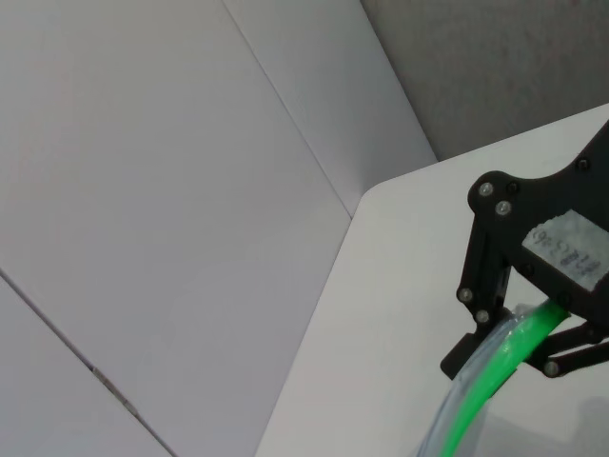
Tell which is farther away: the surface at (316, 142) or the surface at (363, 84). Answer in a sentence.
When the surface at (316, 142) and the surface at (363, 84) are compared by camera distance, the farther is the surface at (363, 84).
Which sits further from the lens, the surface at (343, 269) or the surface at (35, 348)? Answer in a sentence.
Checking the surface at (35, 348) against the surface at (343, 269), the farther from the camera turns out to be the surface at (343, 269).
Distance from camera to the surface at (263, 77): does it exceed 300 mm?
yes
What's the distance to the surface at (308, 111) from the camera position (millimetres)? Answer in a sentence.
The camera is separated from the surface at (308, 111) by 669 mm.
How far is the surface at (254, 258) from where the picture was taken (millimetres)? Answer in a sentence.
The range from the camera to the surface at (254, 258) is 535 mm.
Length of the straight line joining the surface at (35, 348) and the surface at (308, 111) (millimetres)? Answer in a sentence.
The surface at (35, 348) and the surface at (308, 111) are 416 mm apart.
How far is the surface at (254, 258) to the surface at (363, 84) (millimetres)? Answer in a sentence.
The surface at (254, 258) and the surface at (363, 84) are 374 mm apart.
